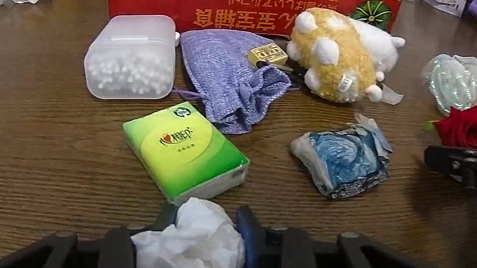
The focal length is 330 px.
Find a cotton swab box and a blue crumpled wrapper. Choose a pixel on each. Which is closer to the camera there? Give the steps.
Cotton swab box: pixel (131, 63), depth ≈ 22.3 cm
Blue crumpled wrapper: pixel (346, 159), depth ≈ 18.8 cm
Comparison: 18.8 < 22.3
Closer to the camera: blue crumpled wrapper
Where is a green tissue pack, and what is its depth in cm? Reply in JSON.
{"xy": [183, 151], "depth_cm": 18.2}
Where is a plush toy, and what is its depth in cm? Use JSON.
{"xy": [336, 59], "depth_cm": 22.9}
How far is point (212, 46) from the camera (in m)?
0.261
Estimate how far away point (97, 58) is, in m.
0.218
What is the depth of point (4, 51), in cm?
30.9
